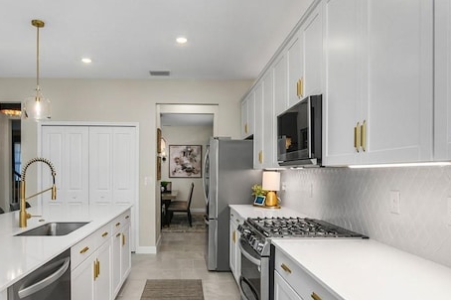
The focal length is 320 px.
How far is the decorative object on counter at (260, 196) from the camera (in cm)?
390.0
